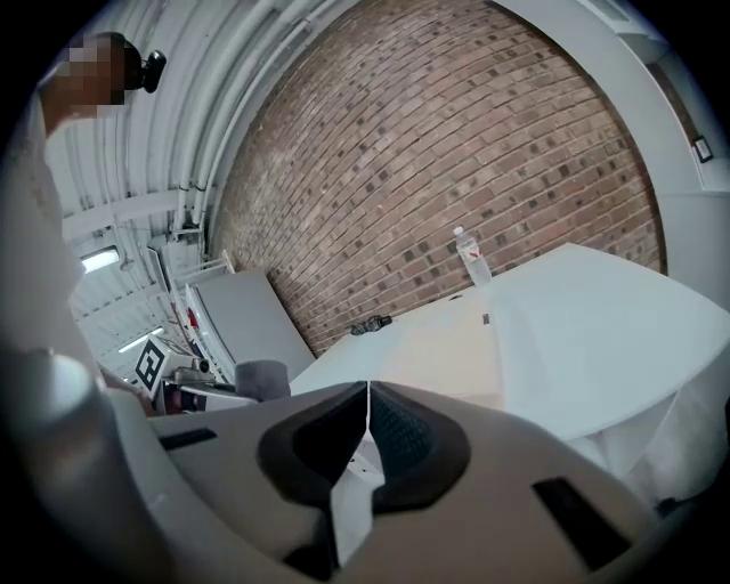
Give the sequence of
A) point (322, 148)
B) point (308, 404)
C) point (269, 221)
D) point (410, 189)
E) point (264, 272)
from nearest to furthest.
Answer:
point (308, 404)
point (410, 189)
point (322, 148)
point (269, 221)
point (264, 272)

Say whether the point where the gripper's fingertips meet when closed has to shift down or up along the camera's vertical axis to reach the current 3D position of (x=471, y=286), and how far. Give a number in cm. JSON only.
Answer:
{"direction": "up", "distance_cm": 8.6}

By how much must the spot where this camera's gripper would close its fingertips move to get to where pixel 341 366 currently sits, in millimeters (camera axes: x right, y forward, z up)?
(-97, 533, -226)

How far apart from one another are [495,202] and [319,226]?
2.751 feet

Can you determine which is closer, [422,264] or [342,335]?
[422,264]

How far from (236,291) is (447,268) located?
127.5 cm

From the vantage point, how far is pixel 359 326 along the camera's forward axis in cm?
88.1

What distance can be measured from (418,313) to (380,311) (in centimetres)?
24.3

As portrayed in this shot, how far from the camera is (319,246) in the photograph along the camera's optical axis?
0.95 meters

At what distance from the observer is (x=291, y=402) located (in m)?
0.08

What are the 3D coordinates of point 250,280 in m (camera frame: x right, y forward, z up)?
(-0.861, 1.116, 0.111)

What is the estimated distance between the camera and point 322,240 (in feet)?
3.05

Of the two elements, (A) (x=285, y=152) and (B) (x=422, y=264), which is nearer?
(B) (x=422, y=264)

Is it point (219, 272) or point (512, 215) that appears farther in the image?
point (219, 272)

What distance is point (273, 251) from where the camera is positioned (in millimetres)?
1178

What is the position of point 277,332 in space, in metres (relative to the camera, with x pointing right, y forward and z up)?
(-0.641, 1.127, -0.264)

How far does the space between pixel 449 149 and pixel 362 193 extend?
1.360 ft

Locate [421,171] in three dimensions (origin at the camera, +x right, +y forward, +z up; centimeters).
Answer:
(21.2, 58.5, 49.3)

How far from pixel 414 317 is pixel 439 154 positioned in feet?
2.18

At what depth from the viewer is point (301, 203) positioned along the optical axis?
908mm

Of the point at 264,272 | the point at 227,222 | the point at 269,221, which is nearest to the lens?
the point at 269,221

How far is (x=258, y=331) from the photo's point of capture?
1.03 metres

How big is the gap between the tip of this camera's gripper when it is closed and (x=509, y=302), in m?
0.46

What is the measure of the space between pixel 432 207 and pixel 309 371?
92.1 cm

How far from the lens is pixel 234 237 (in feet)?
4.68

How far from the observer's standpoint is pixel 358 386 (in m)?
0.10

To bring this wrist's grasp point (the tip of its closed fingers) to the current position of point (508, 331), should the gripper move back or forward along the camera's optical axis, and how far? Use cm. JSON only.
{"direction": "forward", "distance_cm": 19.1}
